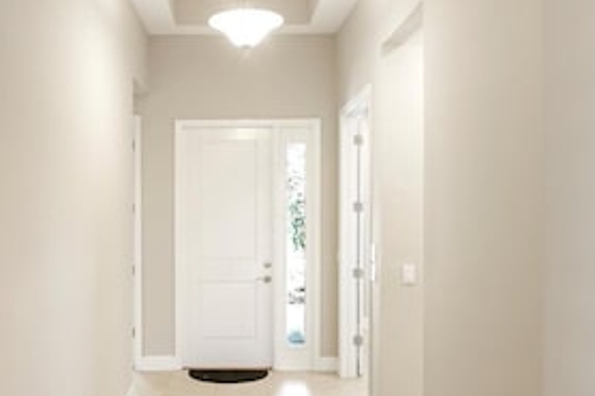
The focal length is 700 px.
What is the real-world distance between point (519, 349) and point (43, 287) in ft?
5.98

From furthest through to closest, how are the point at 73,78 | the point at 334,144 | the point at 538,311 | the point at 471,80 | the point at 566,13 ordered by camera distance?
the point at 334,144, the point at 73,78, the point at 471,80, the point at 538,311, the point at 566,13

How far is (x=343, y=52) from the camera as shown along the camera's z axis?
18.8ft

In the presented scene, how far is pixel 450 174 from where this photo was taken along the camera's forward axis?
2999 millimetres

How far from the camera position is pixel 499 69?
2472 mm

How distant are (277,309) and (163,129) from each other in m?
1.89

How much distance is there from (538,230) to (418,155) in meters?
2.34

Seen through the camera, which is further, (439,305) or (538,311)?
(439,305)

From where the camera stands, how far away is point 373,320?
4534mm

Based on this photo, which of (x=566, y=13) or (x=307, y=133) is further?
(x=307, y=133)

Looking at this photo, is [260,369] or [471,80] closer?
[471,80]

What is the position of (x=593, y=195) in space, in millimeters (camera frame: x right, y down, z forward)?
(541, -1, 1340)

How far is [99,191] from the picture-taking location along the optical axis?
13.1 feet

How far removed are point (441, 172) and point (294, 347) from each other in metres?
3.49

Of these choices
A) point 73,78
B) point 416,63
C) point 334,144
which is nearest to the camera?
point 73,78

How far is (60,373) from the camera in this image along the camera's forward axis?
9.88ft

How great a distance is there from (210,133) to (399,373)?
9.31 ft

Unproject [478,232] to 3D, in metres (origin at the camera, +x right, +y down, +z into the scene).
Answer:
(0.67, 0.13, 2.67)

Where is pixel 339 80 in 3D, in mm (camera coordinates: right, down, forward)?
(333, -979, 5970)

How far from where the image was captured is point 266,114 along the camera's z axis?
6.16m

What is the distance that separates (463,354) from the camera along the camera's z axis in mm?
2805

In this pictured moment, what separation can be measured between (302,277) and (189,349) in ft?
3.99

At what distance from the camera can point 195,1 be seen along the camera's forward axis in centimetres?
561
